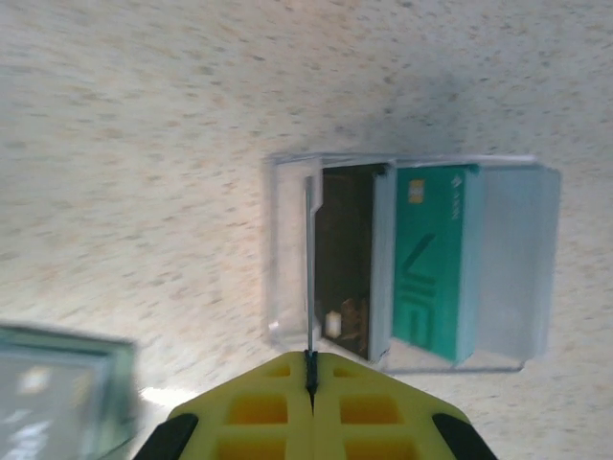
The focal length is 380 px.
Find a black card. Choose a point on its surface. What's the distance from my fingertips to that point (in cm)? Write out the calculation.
Where the fingertips would meet: pixel (313, 373), depth ~ 9.3 cm
Black card: pixel (345, 248), depth ~ 17.8 cm
Forward = object depth - fingertip depth = 17.8 - 9.3 = 8.5 cm
Right of the fingertips ~ 1.6 cm
Down from the fingertips ~ -2.8 cm
Total distance = sqrt(forward**2 + right**2 + down**2) = sqrt(8.5**2 + 1.6**2 + (-2.8)**2) = 9.1 cm
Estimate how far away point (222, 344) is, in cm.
21.0
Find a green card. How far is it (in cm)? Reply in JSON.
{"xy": [431, 260], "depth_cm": 17.0}
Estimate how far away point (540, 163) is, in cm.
24.4
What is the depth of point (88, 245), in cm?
18.9
